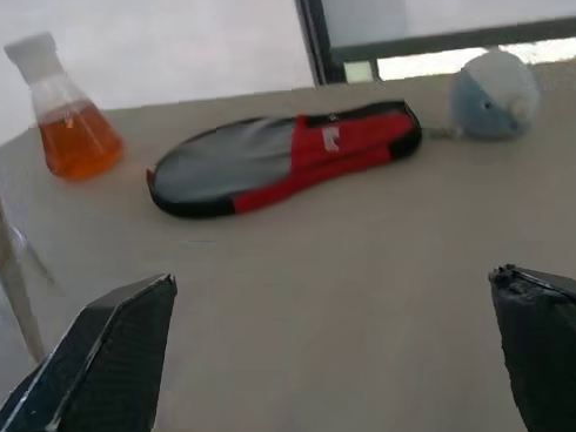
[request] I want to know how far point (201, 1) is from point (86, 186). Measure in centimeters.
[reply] approximately 46.7cm
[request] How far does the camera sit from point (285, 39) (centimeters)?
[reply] approximately 83.8cm
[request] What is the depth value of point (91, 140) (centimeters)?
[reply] approximately 57.1cm
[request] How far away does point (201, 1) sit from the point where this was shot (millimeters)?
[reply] approximately 846mm
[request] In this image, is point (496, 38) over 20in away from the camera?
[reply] yes
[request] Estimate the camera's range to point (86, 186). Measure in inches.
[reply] approximately 21.9in
